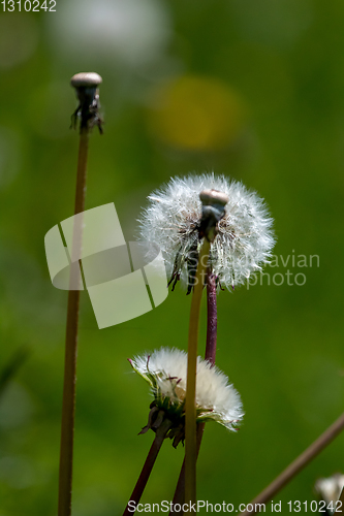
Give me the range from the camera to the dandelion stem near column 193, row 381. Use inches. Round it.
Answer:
10 in
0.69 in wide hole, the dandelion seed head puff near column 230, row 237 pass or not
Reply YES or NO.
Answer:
NO
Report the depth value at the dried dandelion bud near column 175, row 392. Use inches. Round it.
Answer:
11 in
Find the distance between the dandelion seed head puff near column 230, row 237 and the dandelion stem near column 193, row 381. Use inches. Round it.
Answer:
4 in
